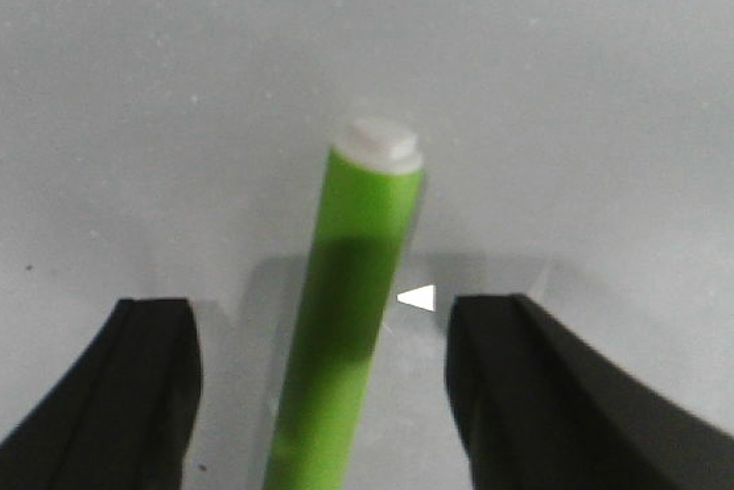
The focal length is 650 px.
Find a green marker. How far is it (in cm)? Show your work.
Location: (374, 168)
Edge pixels: (300, 307), (379, 323)
Span in pixels = √((379 - 300)² + (323 - 307)²) = 81 px
Actual span ≈ 1.4 cm
Distance = focal length × actual span / span in pixels = 650 × 1.4 / 81 = 11.2 cm
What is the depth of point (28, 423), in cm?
8.0
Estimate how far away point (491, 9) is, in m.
0.103
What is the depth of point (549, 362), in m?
0.091
